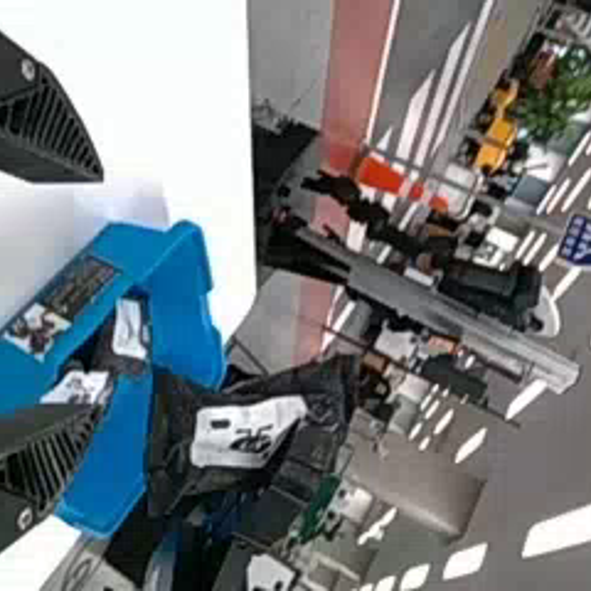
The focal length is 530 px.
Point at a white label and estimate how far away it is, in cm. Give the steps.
Position in the image: (240, 434)
Edge pixels: (195, 432), (284, 432)
Size in pixels = 284 − 195 = 89 px
True size ≈ 5.2 cm
Distance from the camera = focal length × true size ÷ size in pixels = 530 × 5.2 ÷ 89 = 31.0 cm
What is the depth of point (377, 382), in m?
9.311
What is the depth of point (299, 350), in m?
5.419
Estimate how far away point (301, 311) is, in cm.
475.6
